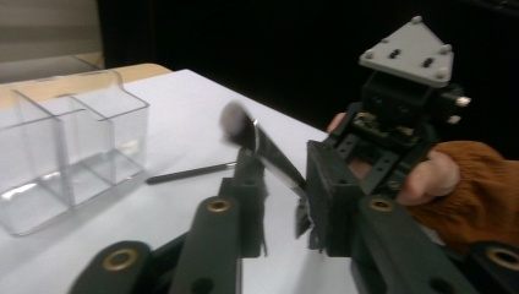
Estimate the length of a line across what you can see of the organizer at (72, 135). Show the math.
Actual size: about 12.2 cm
Edge pixels: (74, 75), (74, 207)
Size in the image = 207 - 75 = 132 px
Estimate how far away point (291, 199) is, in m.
0.340
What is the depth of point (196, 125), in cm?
42.1
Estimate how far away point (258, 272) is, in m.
0.244
